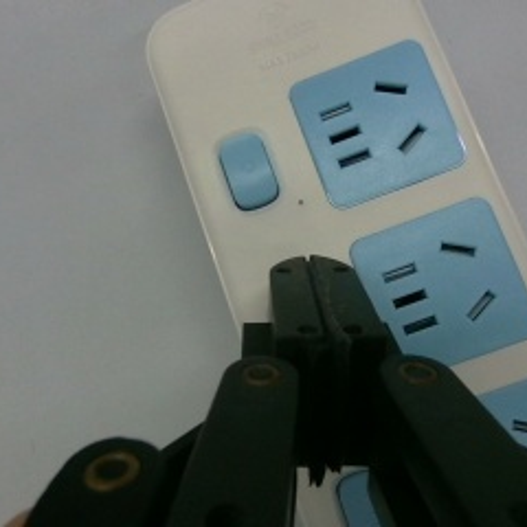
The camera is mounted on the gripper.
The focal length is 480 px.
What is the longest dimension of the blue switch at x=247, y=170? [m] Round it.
Estimated 0.02 metres.

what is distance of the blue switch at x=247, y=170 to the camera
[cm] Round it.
I'd say 12 centimetres.

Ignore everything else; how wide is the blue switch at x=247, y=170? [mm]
About 12 millimetres.

